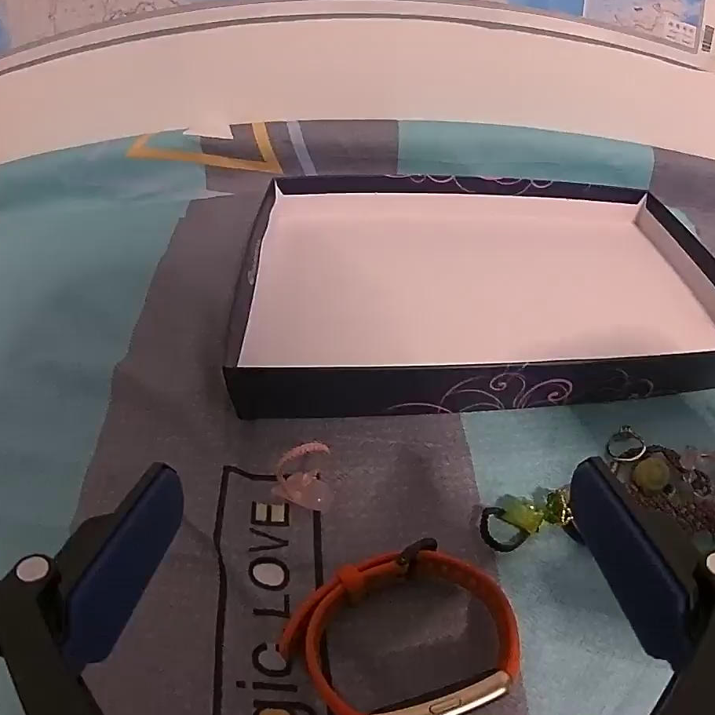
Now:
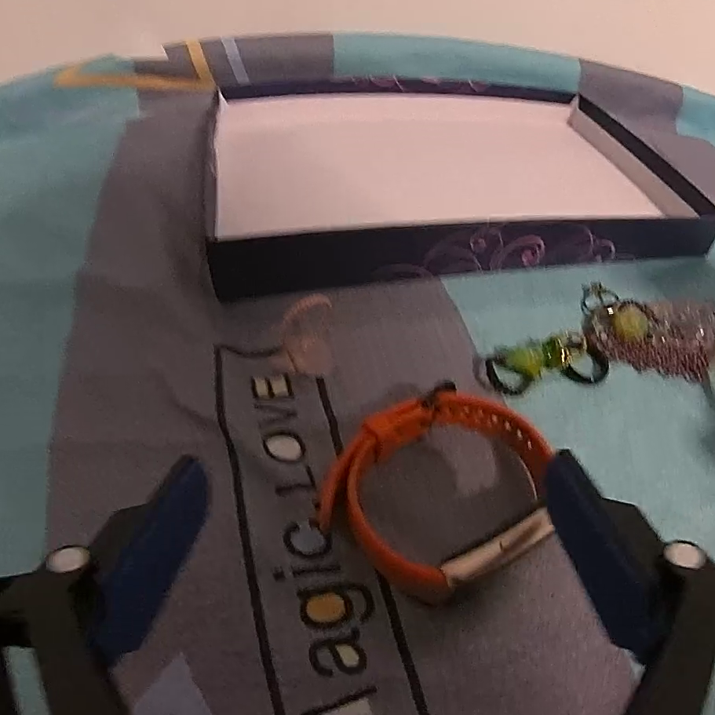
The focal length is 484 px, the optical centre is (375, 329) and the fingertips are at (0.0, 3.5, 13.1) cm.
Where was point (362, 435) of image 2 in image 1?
[333, 583]
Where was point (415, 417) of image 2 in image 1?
[389, 570]
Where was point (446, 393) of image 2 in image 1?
[426, 551]
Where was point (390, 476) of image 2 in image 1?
[358, 618]
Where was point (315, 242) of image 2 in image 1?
[332, 377]
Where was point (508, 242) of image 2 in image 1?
[532, 385]
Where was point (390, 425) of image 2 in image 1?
[361, 576]
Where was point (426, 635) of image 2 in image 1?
out of view
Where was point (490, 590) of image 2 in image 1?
out of view
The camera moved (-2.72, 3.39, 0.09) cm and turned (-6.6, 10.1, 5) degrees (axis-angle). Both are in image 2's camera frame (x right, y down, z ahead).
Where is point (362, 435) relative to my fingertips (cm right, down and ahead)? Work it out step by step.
In image 1: (333, 583)
Lens distortion: significant, but it mostly cancels in the depth
With the camera's turn undone = (333, 583) rotated by (6.6, -10.1, -5) degrees = (269, 527)
Parallax in x = 269 − 362 = -93 px
Pixels from centre = 269 − 375 = -106 px
Depth = (focal length × move right − pixels from centre × move ahead) / parallax = (484 × (-2.72) − (-106) × 0.09) / (-93) = (-1316.48 − (-9.54)) / (-93) = -1306.94 / (-93) = 14.1 cm
Right of the camera = (x − centre x) × depth / focal length = (362 − 375) × 14.1 / 484 = -0.4 cm
Down from the camera = (y − centre y) × depth / focal length = (435 − 329) × 14.1 / 484 = 3.1 cm
From the fingertips = (right, down, depth) − fingertips = (-0.4, 3.1, 14.1) − (0.0, 3.5, 13.1) = (-0.4, -0.4, 1.0) cm
Between the fingers? maybe
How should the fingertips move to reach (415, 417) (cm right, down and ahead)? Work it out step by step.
In image 1: (389, 570)
Lens distortion: significant, but it mostly cancels in the depth
With the camera's turn undone = (389, 570) rotated by (6.6, -10.1, -5) degrees = (322, 507)
Parallax in x = 322 − 415 = -93 px
Pixels from centre = 322 − 375 = -53 px
Depth = (focal length × move right − pixels from centre × move ahead) / parallax = (484 × (-2.72) − (-53) × 0.09) / (-93) = (-1316.48 − (-4.77)) / (-93) = -1311.71 / (-93) = 14.1 cm
Right of the camera = (x − centre x) × depth / focal length = (415 − 375) × 14.1 / 484 = 1.2 cm
Down from the camera = (y − centre y) × depth / focal length = (417 − 329) × 14.1 / 484 = 2.6 cm
From the fingertips = (right, down, depth) − fingertips = (1.2, 2.6, 14.1) − (0.0, 3.5, 13.1) = (1.2, -0.9, 1.0) cm
Between the fingers? maybe
